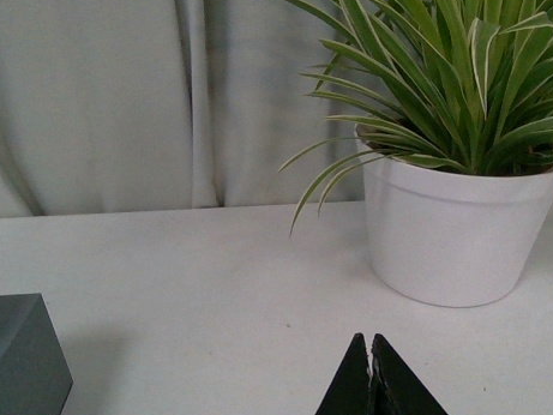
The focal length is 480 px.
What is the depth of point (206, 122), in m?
0.480
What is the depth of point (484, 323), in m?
0.383
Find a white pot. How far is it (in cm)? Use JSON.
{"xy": [461, 230], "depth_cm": 34.8}
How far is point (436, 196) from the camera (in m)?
0.333
